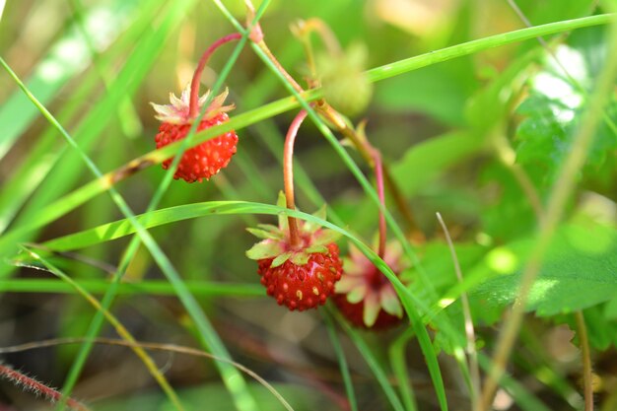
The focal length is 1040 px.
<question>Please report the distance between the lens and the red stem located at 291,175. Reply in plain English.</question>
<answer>The camera is separated from the red stem located at 291,175 by 13.7 cm.</answer>
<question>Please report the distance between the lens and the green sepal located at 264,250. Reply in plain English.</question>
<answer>The camera is separated from the green sepal located at 264,250 by 14.1 cm.</answer>
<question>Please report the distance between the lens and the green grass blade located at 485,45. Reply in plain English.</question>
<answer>The camera is separated from the green grass blade located at 485,45 by 13.5 cm.</answer>
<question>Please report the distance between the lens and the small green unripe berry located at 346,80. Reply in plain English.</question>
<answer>The camera is separated from the small green unripe berry located at 346,80 by 13.2 cm.</answer>
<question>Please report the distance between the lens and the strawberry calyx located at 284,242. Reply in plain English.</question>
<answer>The camera is separated from the strawberry calyx located at 284,242 by 14.2 cm.</answer>
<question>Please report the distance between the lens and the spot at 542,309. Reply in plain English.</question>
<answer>The camera is separated from the spot at 542,309 by 13.1 cm.</answer>
